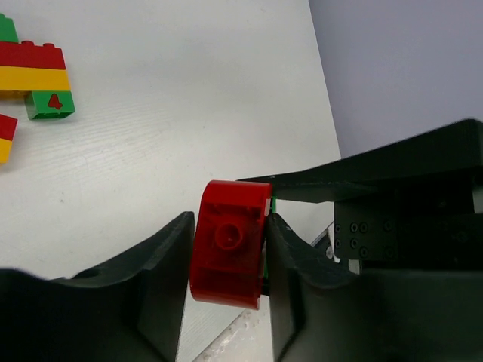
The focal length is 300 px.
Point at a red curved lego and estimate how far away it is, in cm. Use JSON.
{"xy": [227, 260], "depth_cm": 13.1}
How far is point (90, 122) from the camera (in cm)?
30.8
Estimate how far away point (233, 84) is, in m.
0.46
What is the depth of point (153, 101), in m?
0.36
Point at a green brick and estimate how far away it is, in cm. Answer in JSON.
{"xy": [42, 105], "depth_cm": 25.0}
